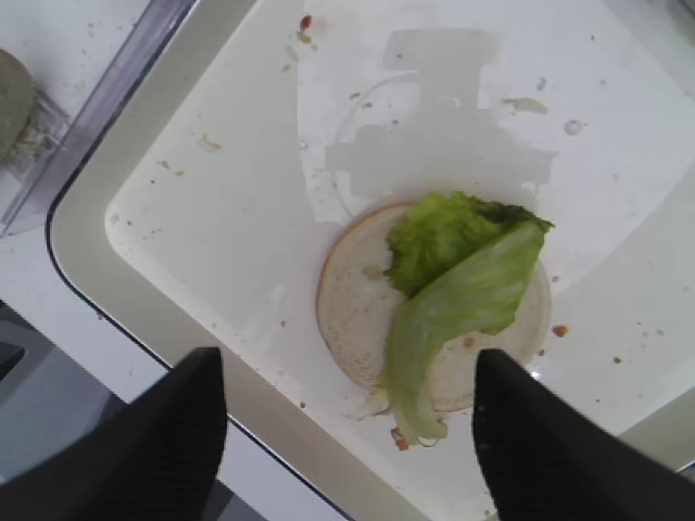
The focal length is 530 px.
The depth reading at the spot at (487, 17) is 187 millimeters.
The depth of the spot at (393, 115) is 203 millimeters.
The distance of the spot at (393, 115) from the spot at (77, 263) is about 147 millimeters.
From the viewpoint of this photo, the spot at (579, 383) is 229 millimeters away.
